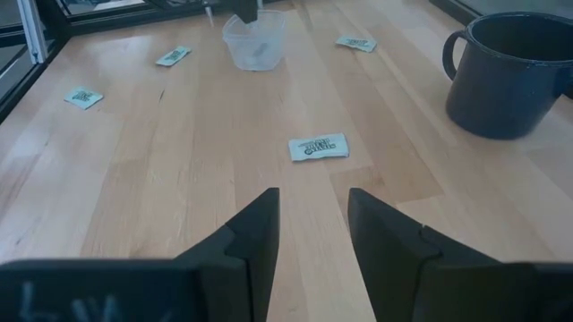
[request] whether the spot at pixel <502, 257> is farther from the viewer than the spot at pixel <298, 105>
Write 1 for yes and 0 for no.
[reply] 0
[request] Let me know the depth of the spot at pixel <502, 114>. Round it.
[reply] Looks like 0.28m.
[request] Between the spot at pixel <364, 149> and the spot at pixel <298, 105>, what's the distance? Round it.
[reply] Just about 0.11m.
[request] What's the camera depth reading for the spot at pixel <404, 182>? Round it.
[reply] 0.27m from the camera.
